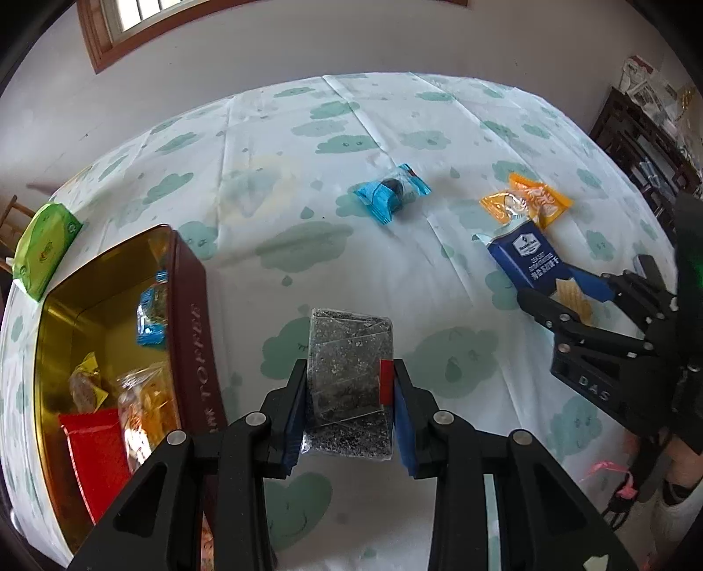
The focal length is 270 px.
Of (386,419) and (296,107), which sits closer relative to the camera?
(386,419)

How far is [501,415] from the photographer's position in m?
0.139

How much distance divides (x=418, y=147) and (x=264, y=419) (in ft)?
0.935

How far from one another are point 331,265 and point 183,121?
41.6cm

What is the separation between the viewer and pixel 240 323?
167 millimetres

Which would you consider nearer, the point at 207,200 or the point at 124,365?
the point at 124,365

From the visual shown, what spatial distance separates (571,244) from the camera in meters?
0.198

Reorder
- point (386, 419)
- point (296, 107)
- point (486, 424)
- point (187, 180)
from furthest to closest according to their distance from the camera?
1. point (296, 107)
2. point (187, 180)
3. point (486, 424)
4. point (386, 419)

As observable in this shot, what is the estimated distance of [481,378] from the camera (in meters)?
0.150

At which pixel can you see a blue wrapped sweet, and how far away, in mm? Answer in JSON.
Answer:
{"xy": [391, 198], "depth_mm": 189}

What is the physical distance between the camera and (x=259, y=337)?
0.536 ft

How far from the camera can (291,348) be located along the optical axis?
0.160m

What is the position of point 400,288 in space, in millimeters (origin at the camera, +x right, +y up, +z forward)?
(33, 7, 178)

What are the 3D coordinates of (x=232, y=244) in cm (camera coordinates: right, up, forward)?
(-9.3, 4.3, 19.6)

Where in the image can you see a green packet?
(44,248)

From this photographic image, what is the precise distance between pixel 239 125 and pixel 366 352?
34.8 centimetres

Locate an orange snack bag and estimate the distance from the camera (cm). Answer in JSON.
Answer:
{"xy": [531, 196], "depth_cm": 18.3}

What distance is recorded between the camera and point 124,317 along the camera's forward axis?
0.168 m

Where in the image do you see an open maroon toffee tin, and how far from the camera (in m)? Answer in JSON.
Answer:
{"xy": [193, 334], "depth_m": 0.137}

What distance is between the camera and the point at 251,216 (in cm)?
20.8

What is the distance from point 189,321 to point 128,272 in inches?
3.83
